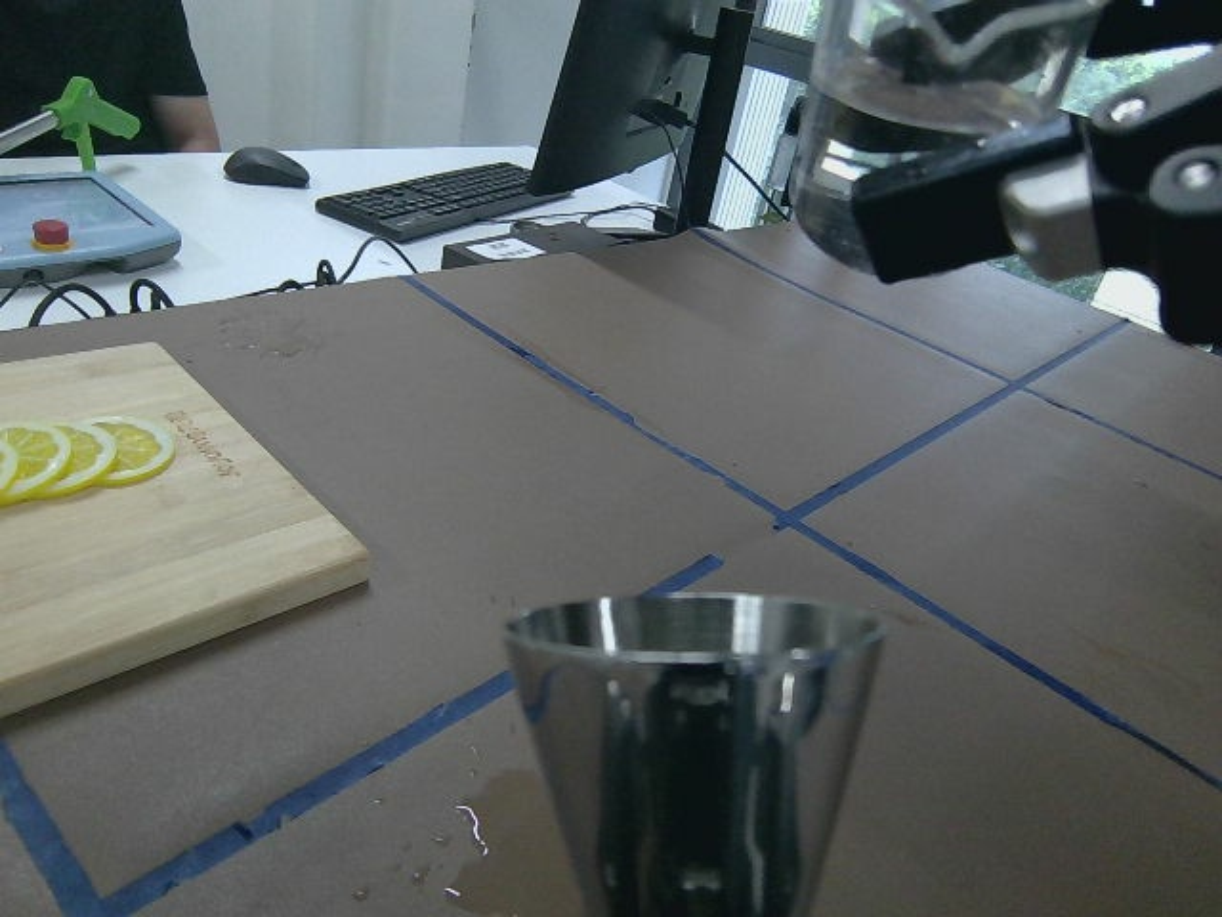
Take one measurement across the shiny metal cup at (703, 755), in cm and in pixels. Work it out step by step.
Real size ≈ 3.7 cm
Opposite edges: (539, 755), (850, 755)
Size in the image = 850 − 539 = 311 px
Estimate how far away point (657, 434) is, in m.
0.601
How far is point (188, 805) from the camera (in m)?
0.303
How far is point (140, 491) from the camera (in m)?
0.412
